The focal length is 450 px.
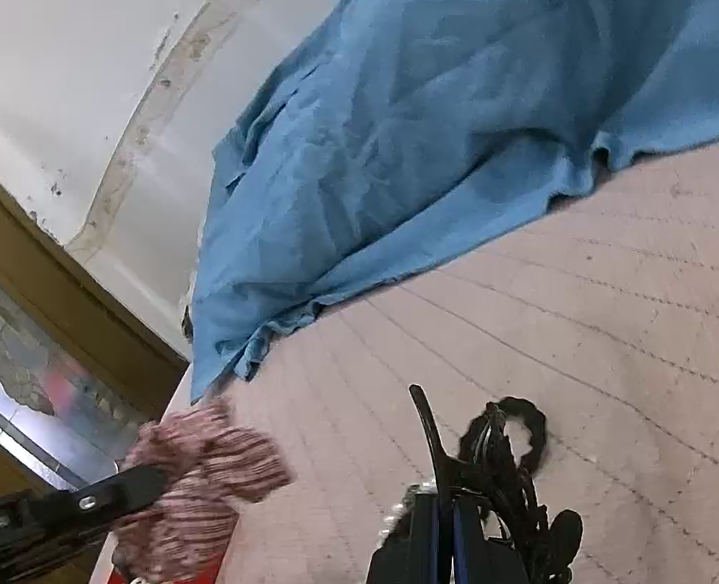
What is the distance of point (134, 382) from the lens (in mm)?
1286

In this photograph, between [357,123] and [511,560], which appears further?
[357,123]

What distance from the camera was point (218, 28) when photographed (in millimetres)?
806

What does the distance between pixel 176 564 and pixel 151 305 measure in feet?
4.536

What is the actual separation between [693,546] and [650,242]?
0.208 m

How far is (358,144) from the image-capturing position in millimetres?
501

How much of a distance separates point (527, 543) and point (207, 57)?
1030 millimetres

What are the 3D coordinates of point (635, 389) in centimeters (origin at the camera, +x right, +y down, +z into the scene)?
(13.5, 4.3, 18.7)

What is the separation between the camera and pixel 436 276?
1.478ft

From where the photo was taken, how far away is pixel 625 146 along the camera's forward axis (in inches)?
13.91

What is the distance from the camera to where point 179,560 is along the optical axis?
0.538 feet

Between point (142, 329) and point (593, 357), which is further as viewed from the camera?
point (142, 329)

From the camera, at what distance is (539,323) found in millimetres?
281

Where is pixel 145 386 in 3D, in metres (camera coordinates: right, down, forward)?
(-0.694, 0.263, 1.308)

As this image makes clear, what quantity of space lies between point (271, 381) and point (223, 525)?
1.333 ft

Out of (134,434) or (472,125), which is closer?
(472,125)

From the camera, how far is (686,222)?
24.2 centimetres

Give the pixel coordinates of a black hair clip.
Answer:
[437, 448]
